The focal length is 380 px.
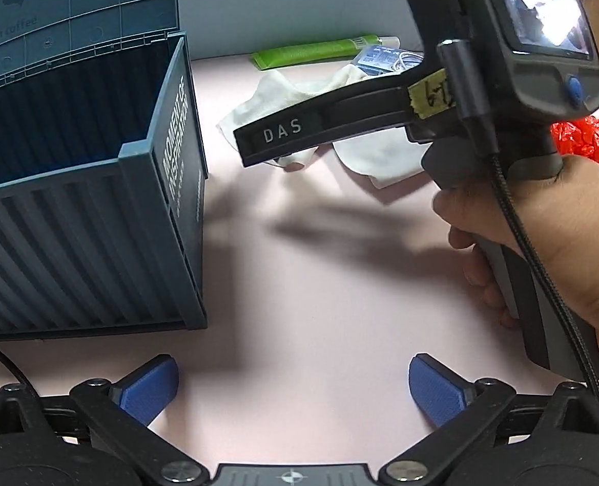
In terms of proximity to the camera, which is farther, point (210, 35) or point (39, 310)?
point (210, 35)

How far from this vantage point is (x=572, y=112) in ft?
0.307

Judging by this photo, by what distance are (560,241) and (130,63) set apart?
20.2cm

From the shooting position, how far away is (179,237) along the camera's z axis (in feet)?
0.408

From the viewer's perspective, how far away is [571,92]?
3.61 inches

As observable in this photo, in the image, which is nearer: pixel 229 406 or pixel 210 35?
pixel 229 406

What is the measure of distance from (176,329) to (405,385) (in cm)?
10.1

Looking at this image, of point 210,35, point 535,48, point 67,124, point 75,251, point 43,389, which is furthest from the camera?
point 210,35

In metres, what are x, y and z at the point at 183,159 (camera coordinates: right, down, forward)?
(-0.049, -0.036, 0.155)

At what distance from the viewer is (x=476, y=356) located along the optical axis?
0.153m

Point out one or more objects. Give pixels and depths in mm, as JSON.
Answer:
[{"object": "open dark blue crate", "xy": [54, 214], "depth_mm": 101}]

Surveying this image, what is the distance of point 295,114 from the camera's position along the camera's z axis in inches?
5.91

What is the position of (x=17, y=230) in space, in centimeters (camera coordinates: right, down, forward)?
(-9.3, -0.6, 10.2)

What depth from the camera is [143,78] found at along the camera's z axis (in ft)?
0.566

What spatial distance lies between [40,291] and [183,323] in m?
0.064

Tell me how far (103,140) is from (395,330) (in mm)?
184

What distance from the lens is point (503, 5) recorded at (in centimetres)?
8.2

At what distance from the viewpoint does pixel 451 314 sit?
168 millimetres
